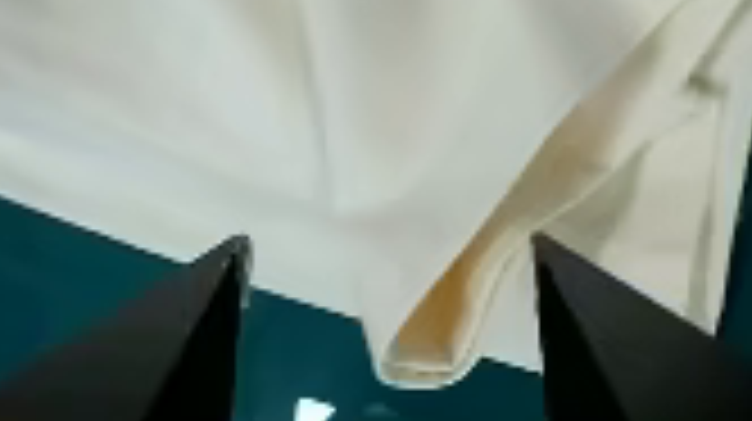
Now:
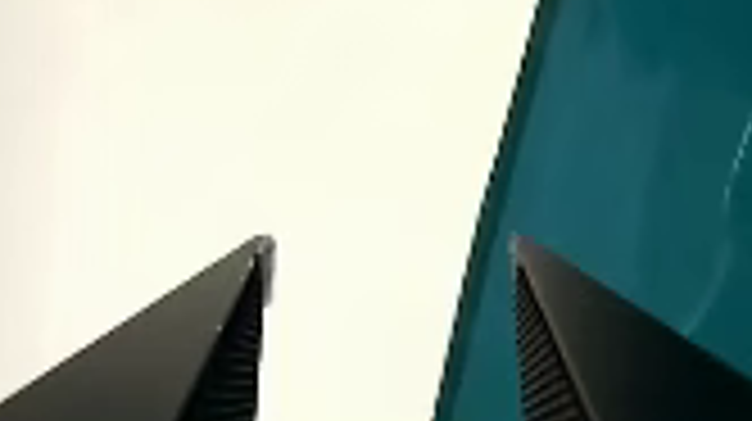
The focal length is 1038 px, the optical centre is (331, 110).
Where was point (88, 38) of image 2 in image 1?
out of view
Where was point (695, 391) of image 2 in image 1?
on the gripper
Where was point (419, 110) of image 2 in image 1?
out of view
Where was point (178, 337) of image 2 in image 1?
on the gripper
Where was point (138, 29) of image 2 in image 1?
out of view
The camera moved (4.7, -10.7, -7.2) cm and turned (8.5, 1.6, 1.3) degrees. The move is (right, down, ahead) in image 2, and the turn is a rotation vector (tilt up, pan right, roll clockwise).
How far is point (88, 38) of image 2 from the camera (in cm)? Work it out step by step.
In image 1: out of view, so can't triangulate
Estimated depth ≈ 36.4 cm
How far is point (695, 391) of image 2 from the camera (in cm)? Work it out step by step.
In image 1: it moves with the camera, so can't triangulate
Estimated depth ≈ 11.3 cm
